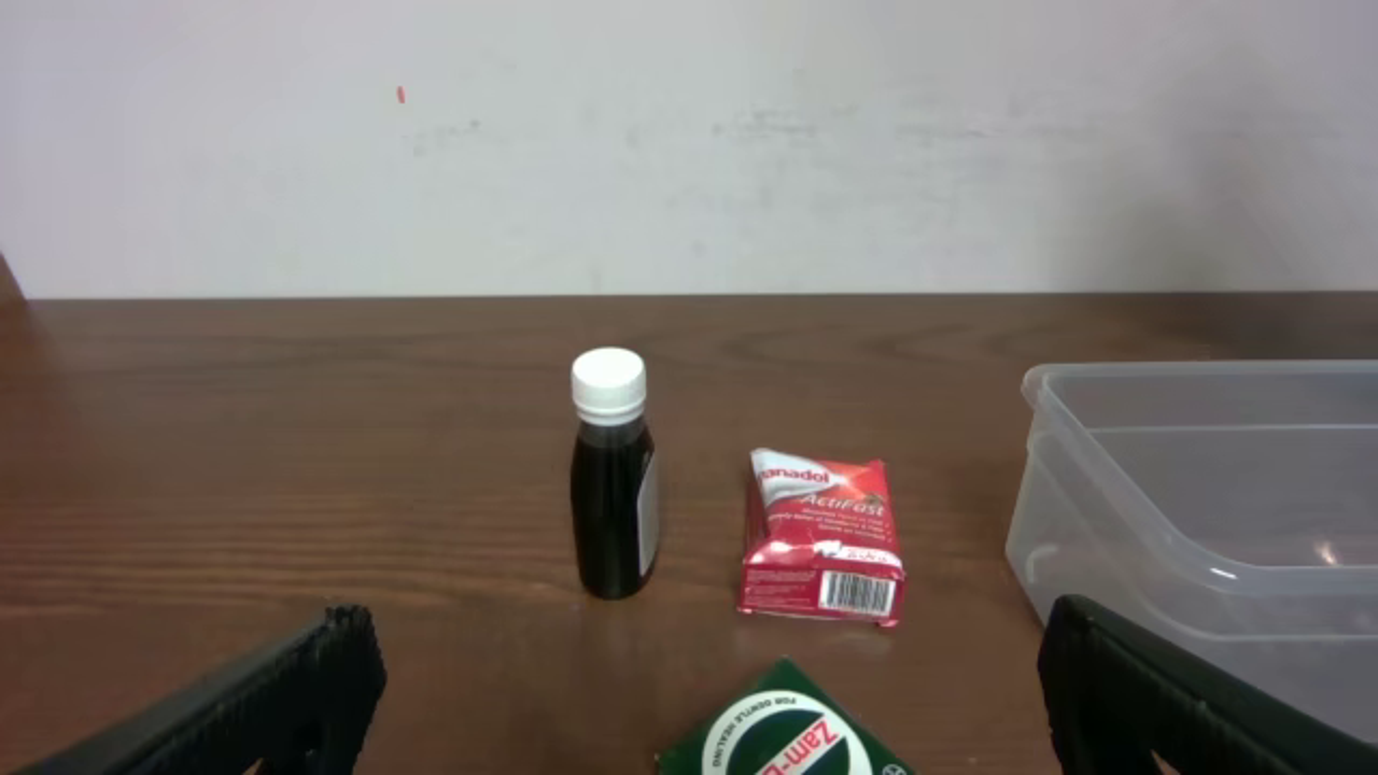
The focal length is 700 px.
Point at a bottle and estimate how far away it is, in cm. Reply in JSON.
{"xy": [614, 502], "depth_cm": 29.2}
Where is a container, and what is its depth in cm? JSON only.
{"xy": [1198, 506], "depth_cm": 33.1}
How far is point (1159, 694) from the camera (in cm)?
7.1
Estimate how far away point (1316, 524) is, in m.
0.342
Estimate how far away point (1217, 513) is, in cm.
33.3
